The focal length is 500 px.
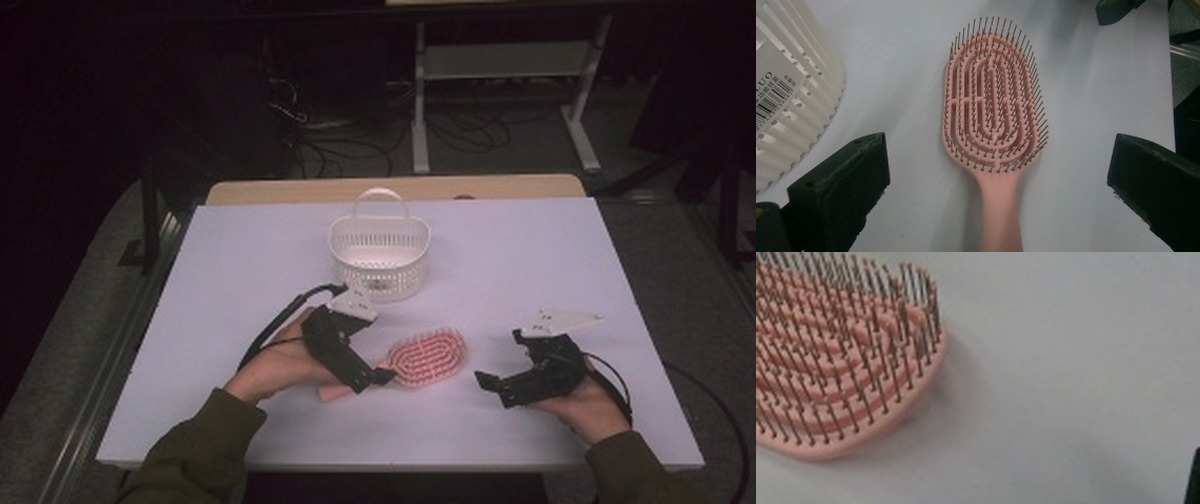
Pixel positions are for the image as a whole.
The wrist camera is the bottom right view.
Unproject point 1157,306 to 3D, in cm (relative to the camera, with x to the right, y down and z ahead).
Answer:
(6.3, -2.5, 19.6)

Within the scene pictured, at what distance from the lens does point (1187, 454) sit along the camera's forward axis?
157 millimetres

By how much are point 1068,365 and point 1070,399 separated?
0.56 inches

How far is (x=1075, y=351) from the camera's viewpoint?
0.181m

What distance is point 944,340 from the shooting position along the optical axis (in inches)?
6.62

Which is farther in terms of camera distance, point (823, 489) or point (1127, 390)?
point (1127, 390)

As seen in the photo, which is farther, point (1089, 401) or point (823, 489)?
point (1089, 401)

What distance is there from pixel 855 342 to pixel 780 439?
0.040 m

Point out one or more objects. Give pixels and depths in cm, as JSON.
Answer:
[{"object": "brush", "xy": [777, 354], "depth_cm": 16.0}]

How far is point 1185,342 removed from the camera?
18.5 cm

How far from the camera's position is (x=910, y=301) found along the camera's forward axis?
0.193 meters

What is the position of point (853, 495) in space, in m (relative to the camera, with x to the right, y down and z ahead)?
(-0.037, 0.035, 0.144)

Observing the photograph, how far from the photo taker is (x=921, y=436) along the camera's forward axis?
0.158 metres

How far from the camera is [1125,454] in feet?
0.513

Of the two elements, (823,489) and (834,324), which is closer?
(823,489)

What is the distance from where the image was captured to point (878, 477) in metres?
0.148

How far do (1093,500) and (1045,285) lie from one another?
3.53 inches

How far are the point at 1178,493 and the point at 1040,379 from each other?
53 millimetres
